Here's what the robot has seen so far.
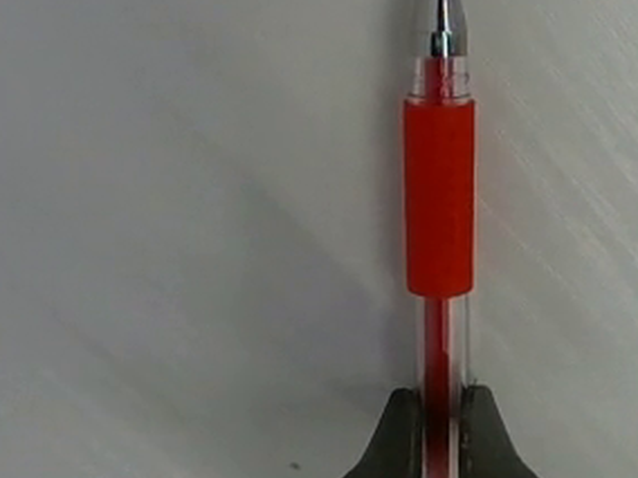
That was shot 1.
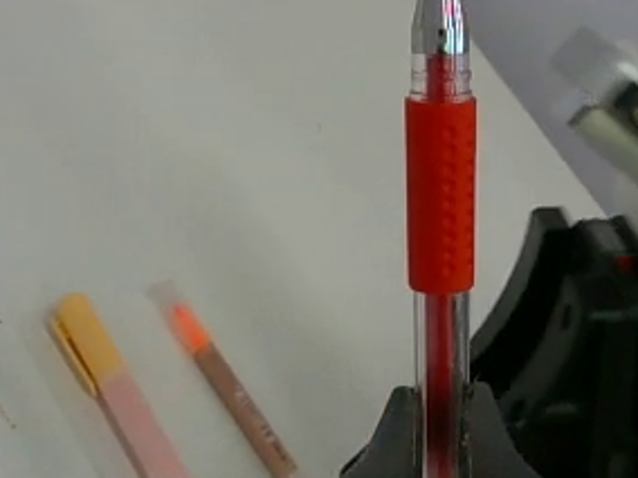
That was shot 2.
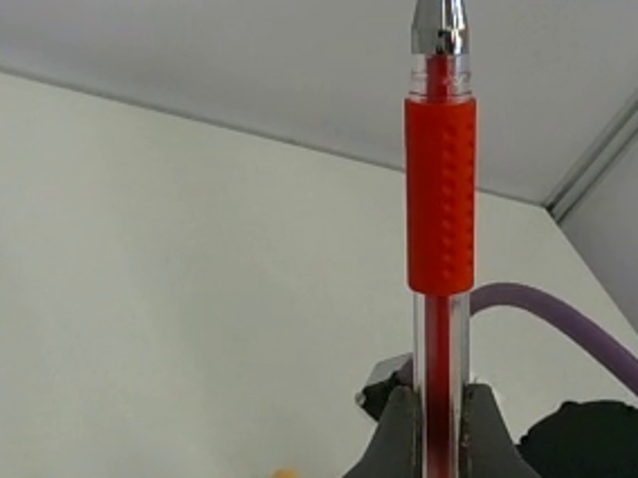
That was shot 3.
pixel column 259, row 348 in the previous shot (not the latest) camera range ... 47.0 cm
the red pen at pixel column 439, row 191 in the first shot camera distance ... 12.9 cm
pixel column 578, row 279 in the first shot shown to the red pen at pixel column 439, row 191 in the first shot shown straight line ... 3.0 cm
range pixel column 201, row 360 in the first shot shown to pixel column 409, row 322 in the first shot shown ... 3.5 cm
